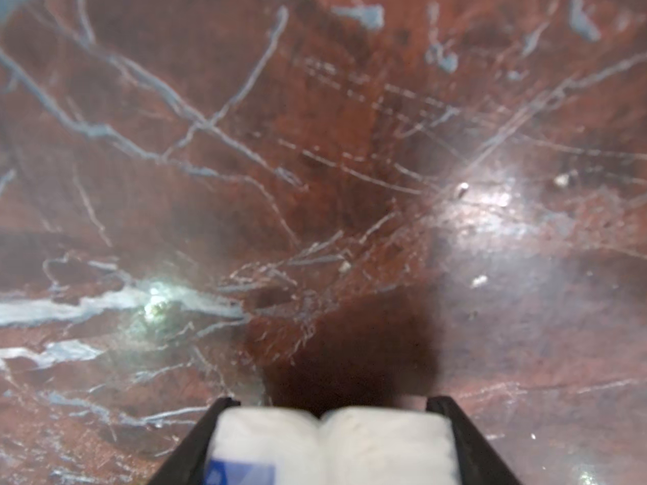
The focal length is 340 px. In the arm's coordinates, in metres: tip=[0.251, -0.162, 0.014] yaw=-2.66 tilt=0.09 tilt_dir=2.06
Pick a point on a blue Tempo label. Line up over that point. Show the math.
Blue Tempo label: pixel (248, 478)
Where the gripper would land: (332, 394)
Offset right in the image ≈ -0.018 m
Offset up in the image ≈ 0.014 m (as if seen from straight overhead; perspective puts the point's pixel below the landing spot)
Image right, in the arm's axes = (cos(yaw), sin(yaw)) = (cos(-2.66), sin(-2.66)) = (-0.886, -0.463)
Image up, in the arm's axes = (-sin(yaw), cos(yaw)) = (0.463, -0.886)
Move = offset right × image right + offset up × image up = -0.018 × (-0.886, -0.463) + 0.014 × (0.463, -0.886) = (0.022, -0.004) m
Goal = tip + move = (0.251, -0.162) + (0.022, -0.004) = (0.273, -0.166) m
Length of the move = √(0.022² + (-0.004)²) = 0.022 m
Already lined up (within 0.02 m)? 0.022 ≥ 0.02, so no
